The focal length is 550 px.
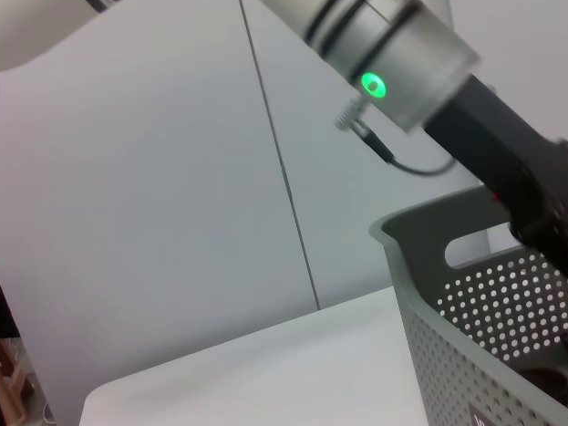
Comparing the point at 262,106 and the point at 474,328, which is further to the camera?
the point at 262,106

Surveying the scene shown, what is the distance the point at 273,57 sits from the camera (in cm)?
76.1

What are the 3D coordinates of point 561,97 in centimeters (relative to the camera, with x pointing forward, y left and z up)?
(63.6, -31.6, 13.2)

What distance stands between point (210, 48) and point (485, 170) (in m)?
0.499

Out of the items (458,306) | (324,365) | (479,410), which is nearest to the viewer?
(479,410)

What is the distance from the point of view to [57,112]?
2.403 ft

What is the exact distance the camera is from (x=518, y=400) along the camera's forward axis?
0.879ft

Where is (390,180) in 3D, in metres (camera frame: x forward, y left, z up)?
(0.820, -0.158, 0.049)

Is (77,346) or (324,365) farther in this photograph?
(77,346)

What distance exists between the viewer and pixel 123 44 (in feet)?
2.394

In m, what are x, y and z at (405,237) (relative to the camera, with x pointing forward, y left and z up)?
(0.452, -0.099, -0.020)

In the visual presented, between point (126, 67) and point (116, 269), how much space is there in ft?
0.907

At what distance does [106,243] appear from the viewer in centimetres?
77.1

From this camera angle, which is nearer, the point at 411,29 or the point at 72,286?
the point at 411,29

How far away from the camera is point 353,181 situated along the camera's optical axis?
814mm

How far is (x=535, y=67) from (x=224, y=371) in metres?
0.520

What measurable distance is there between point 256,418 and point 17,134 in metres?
0.477

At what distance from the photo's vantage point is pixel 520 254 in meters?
0.483

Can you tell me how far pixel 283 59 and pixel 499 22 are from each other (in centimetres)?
27.8

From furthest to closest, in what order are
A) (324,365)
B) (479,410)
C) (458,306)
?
(324,365) > (458,306) > (479,410)

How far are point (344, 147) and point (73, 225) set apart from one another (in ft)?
1.290

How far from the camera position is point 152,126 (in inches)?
29.71

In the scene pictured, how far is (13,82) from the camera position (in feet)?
2.362
